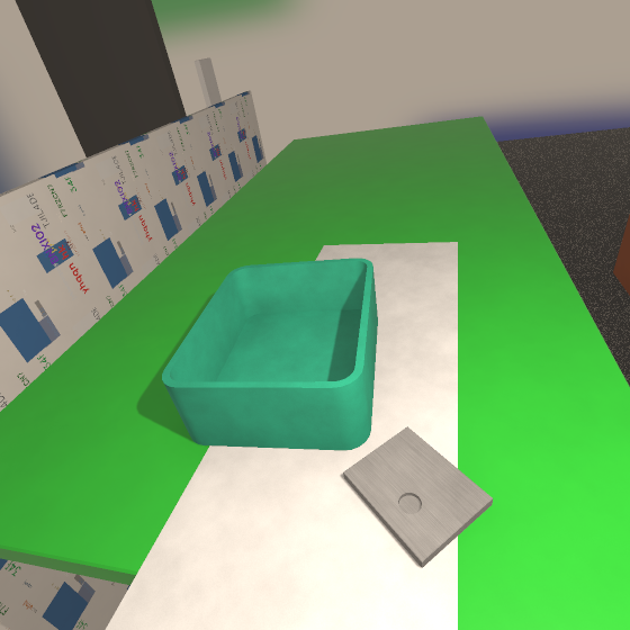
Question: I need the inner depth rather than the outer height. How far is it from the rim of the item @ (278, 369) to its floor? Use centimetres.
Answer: ~8 centimetres

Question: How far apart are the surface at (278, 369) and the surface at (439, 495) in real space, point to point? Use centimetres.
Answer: ~23 centimetres

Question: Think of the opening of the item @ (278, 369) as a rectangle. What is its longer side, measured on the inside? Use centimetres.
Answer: ~22 centimetres

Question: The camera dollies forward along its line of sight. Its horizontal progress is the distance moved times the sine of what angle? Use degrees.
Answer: ~56 degrees

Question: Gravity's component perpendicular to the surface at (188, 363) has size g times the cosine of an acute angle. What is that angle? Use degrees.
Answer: ~90 degrees

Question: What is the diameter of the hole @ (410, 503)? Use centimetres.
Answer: ~2 centimetres

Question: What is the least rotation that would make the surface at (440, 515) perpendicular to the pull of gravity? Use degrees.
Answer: ~0 degrees

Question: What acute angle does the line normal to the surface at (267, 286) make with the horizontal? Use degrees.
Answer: ~0 degrees

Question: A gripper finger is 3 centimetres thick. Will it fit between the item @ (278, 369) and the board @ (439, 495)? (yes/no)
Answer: No

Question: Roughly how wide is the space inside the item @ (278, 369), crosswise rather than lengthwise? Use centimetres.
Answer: ~18 centimetres

